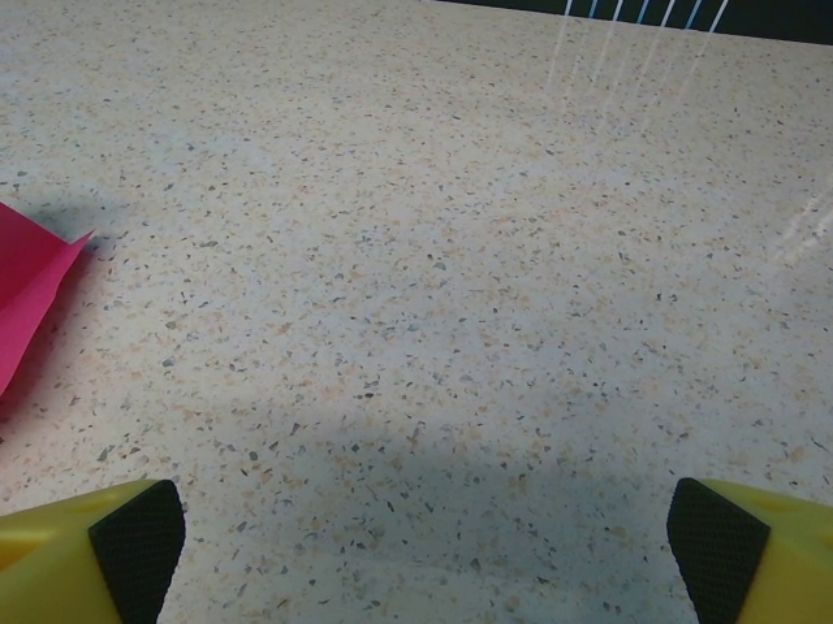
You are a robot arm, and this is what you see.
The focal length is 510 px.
left/right distance from the fingertips to the pink paper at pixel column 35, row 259
Use millimeters. A rough figure will do. Write numbers in words.
Left by one hundred fifty-four millimetres
How much approach distance remains between the fingertips and the pink paper in millimeters? A rough figure will do. Write numbers in words.
One hundred twenty-two millimetres
